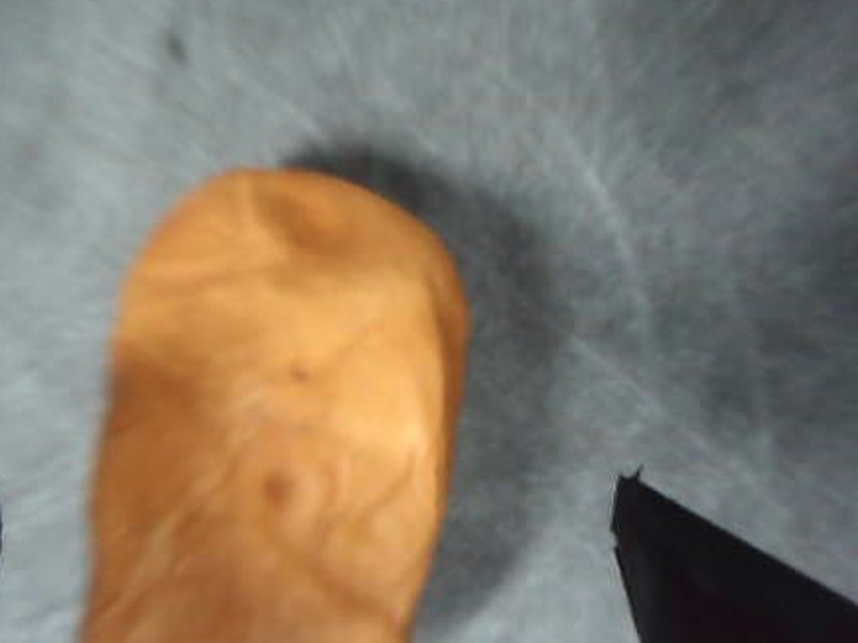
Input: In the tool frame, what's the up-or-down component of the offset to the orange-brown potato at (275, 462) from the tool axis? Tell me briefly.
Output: Jog 0.7 cm up.
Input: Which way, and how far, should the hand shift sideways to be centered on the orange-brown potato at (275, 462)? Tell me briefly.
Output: 0.5 cm to the left, approximately.
